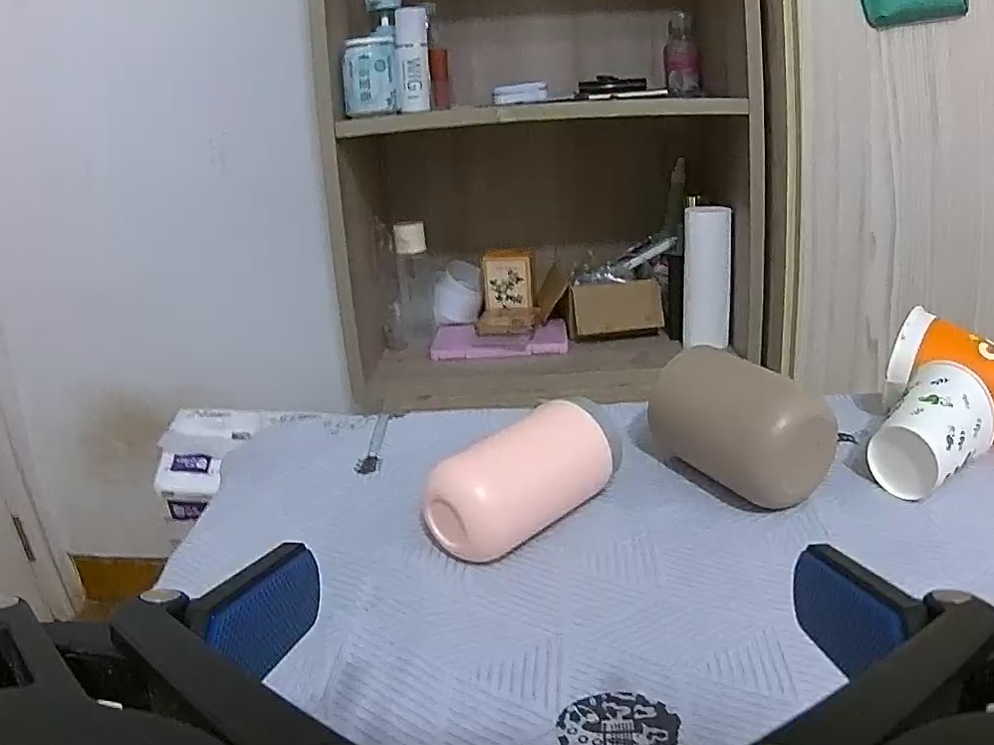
From the camera's view, which side of the pink cup at pixel 517,480 should I push, left or right, to slide it away from the white leaf-print paper cup at pixel 932,432?
=> right
To widen the gap between the pink cup at pixel 517,480 and the white leaf-print paper cup at pixel 932,432, which way in the picture should the pink cup at pixel 517,480 be slid, right or left?
=> left
